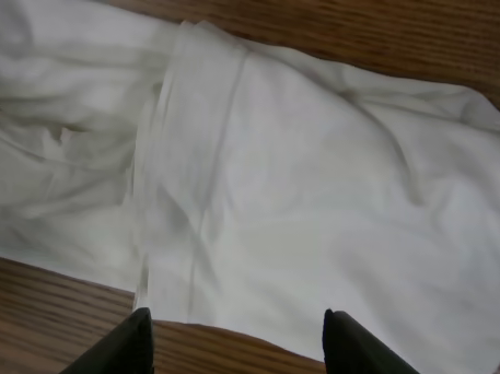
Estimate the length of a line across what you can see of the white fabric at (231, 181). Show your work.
Physical span ≈ 17.0 cm
Edge pixels: (197, 321), (266, 46)
Span in pixels = √((266 - 197)² + (321 - 46)²) = 284 px
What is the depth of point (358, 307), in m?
0.197
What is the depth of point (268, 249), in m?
0.198
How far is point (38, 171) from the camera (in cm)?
22.2
